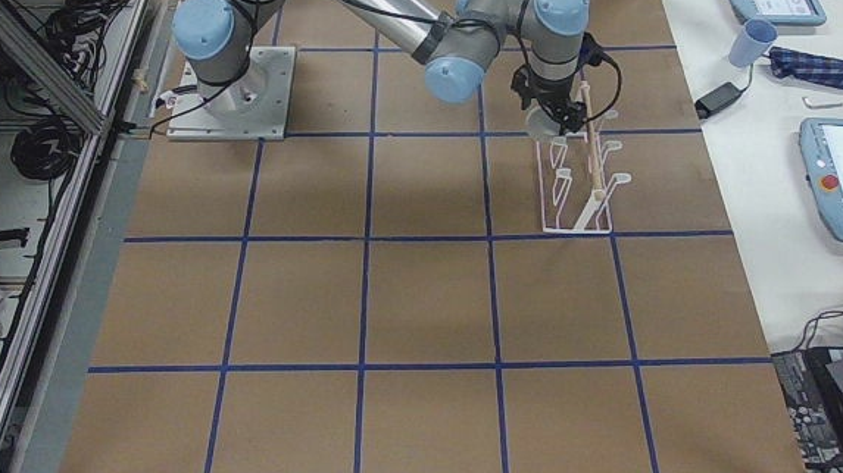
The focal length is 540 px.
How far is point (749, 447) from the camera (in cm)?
87.7
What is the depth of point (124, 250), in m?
1.055
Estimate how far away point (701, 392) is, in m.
0.916
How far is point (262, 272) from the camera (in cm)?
103.1
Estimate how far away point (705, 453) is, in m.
0.872
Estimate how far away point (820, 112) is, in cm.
128.6
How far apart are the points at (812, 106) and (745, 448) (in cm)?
83.9
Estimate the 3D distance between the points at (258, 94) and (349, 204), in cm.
33.0
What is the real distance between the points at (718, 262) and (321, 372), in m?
0.762
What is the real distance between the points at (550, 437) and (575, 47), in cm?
62.8
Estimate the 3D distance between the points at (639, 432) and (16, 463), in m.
1.751
